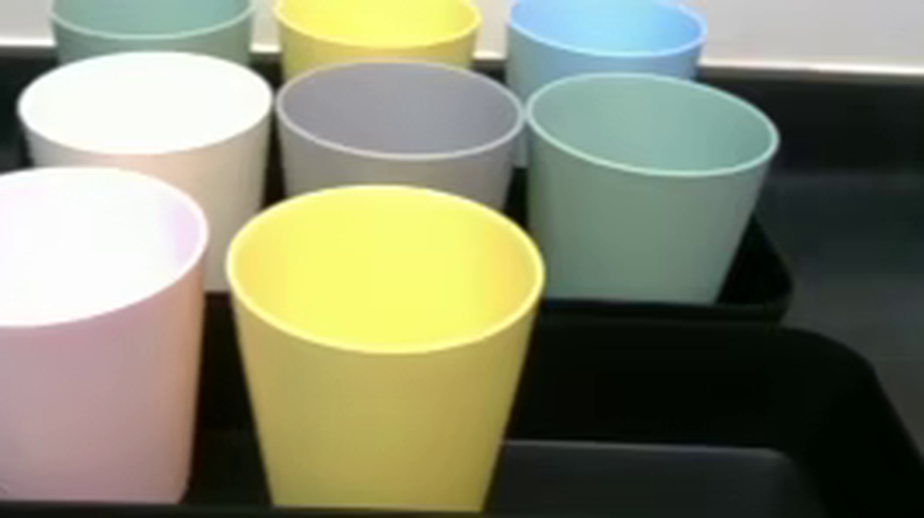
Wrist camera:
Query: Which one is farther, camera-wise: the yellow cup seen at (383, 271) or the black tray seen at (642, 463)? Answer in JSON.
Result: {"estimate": "black tray"}
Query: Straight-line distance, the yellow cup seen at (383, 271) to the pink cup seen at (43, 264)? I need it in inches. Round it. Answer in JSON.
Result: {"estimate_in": 4}
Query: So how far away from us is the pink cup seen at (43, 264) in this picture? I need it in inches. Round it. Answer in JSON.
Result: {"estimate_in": 12}
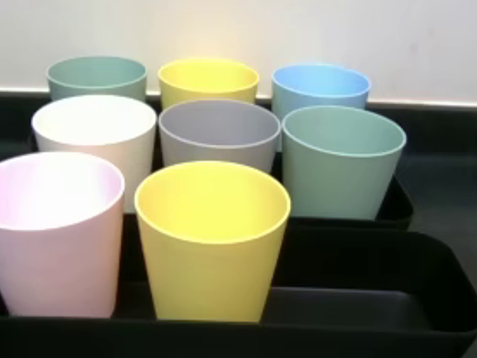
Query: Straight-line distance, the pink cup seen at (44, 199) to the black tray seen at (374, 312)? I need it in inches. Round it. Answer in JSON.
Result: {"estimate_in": 8}
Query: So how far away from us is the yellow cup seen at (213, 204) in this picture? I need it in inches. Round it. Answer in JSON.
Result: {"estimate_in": 12}
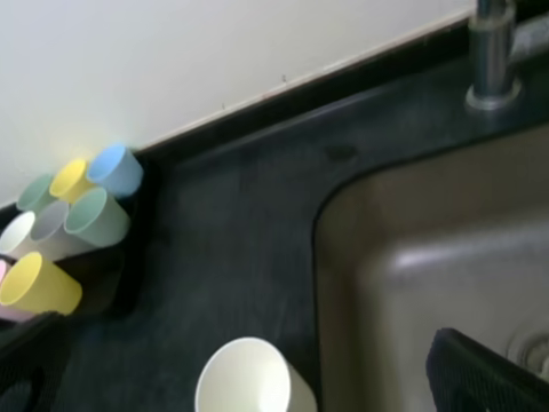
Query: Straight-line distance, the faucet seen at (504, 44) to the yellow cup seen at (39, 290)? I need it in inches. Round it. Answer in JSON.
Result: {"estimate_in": 24}
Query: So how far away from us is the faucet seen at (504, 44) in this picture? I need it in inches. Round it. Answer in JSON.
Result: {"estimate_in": 14}
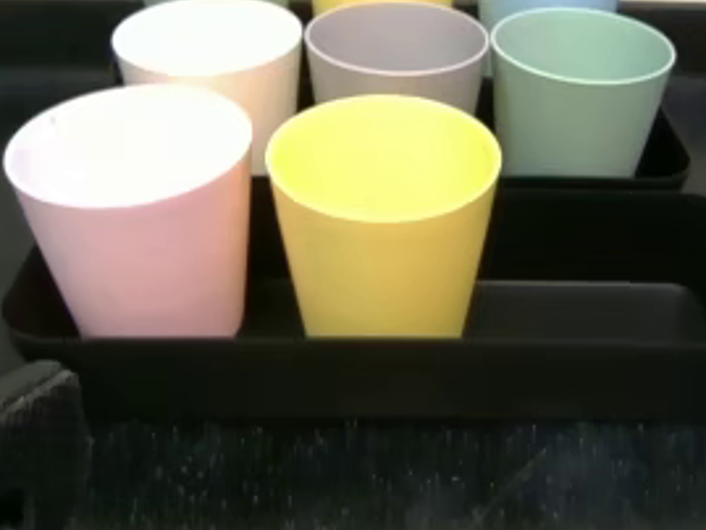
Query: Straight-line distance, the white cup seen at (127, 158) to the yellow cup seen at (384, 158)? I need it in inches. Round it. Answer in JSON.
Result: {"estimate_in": 4}
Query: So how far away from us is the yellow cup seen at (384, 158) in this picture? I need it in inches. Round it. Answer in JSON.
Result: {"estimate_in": 12}
